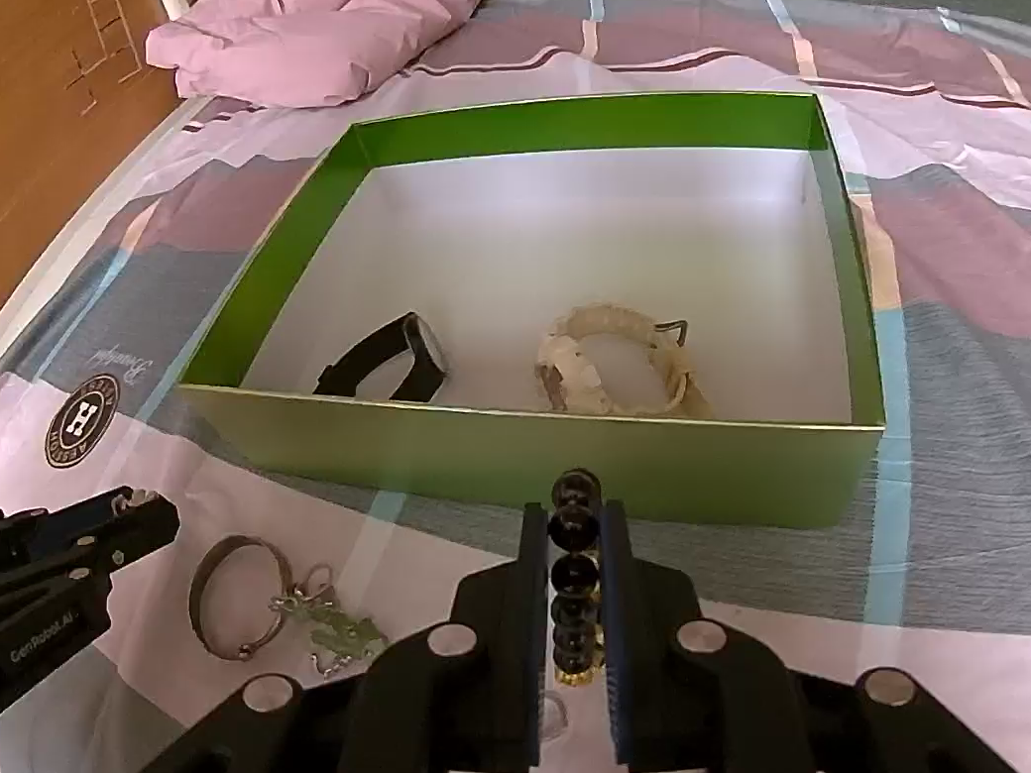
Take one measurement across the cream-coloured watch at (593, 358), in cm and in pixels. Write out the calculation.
Physical size ≈ 6.2 cm
Edges: (537, 357), (688, 362)
Size in the image = √((688 - 537)² + (362 - 357)²) = 151 px
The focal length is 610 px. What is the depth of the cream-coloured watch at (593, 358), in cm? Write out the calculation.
Depth = focal length · physical size / size in the image = 610 · 6.2 / 151 = 25.0 cm
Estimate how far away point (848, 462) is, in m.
0.176
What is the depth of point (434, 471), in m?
0.234
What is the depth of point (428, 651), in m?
0.074
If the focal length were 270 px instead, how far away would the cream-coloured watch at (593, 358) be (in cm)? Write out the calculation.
Depth = focal length · physical size / size in the image = 270 · 6.2 / 151 = 11.1 cm
